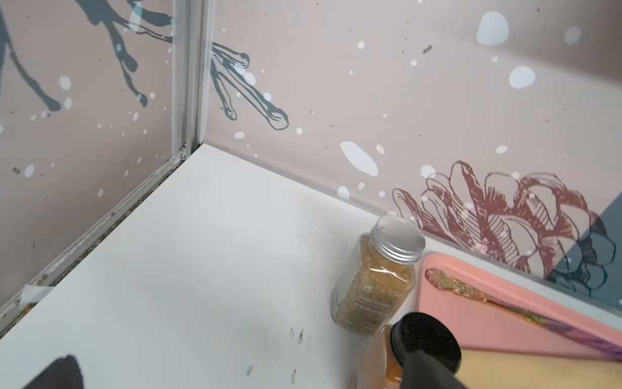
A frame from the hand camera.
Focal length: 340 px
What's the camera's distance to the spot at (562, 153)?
46.1 centimeters
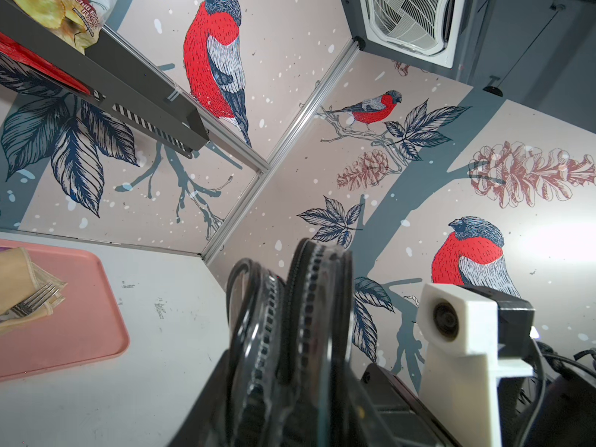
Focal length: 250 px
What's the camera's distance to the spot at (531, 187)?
65.1 centimeters
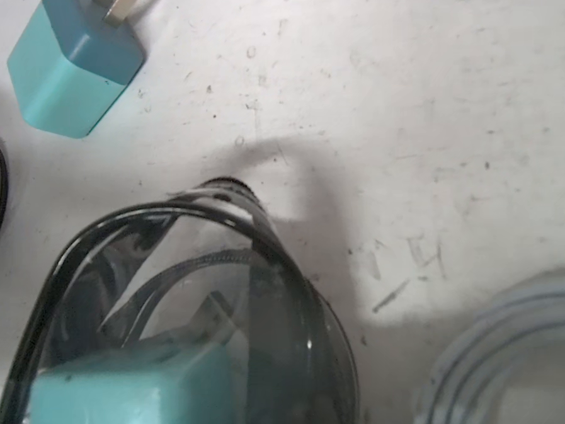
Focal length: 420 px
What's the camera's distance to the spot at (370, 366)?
10.9 centimeters
